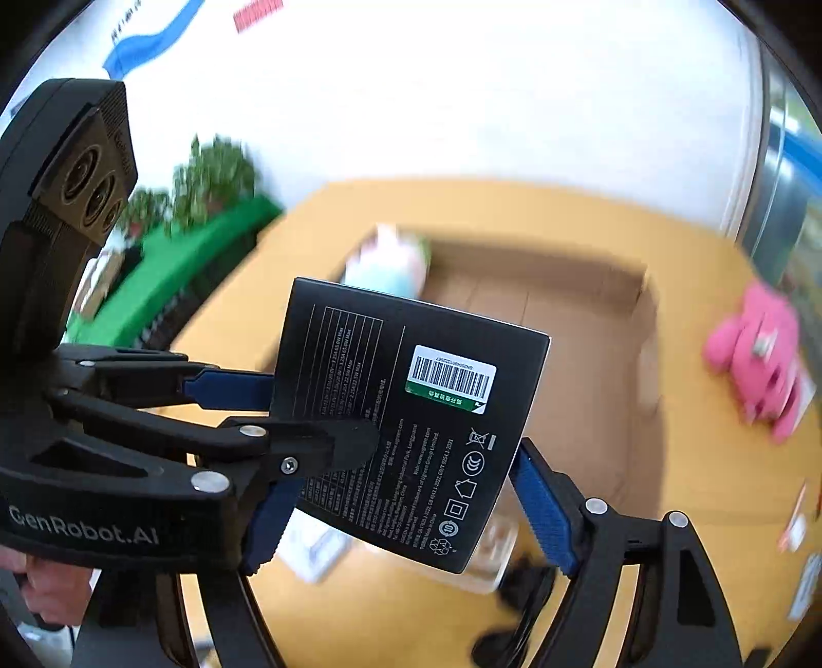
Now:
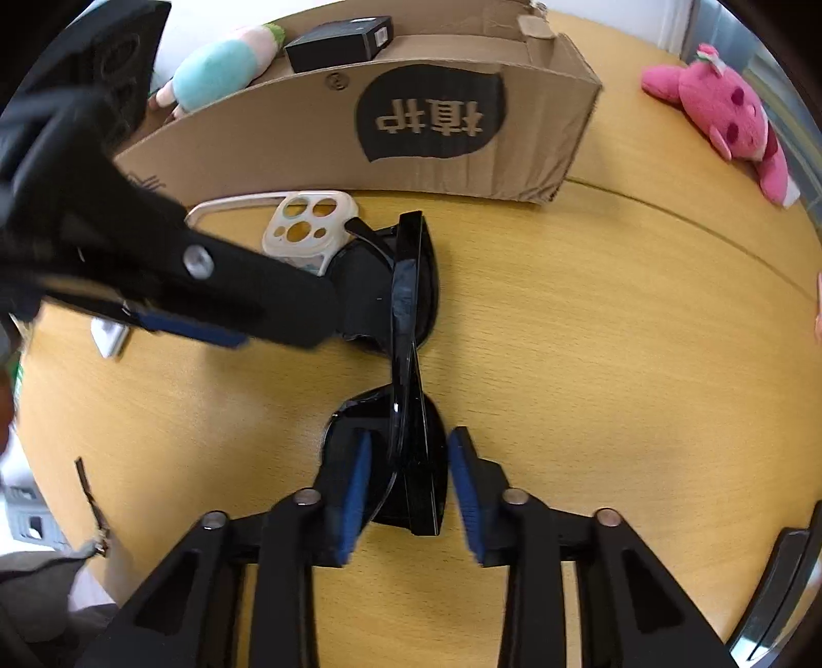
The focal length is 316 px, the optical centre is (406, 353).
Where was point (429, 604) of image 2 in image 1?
out of view
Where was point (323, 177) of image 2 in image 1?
hidden
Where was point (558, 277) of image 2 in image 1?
hidden
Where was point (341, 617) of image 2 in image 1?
out of view
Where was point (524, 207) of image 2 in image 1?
hidden
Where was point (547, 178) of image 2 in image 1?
hidden
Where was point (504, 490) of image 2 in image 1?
on the gripper
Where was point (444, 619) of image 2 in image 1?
out of view
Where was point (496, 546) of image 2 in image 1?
on the gripper
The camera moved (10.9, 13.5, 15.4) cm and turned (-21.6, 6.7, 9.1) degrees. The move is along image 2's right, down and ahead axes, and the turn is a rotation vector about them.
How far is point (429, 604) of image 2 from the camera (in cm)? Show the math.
Same point in image 1: out of view, so can't triangulate
Depth by eye ≈ 10.7 cm
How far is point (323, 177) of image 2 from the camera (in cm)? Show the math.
Same point in image 1: hidden, so can't triangulate
Depth by eye ≈ 16.5 cm
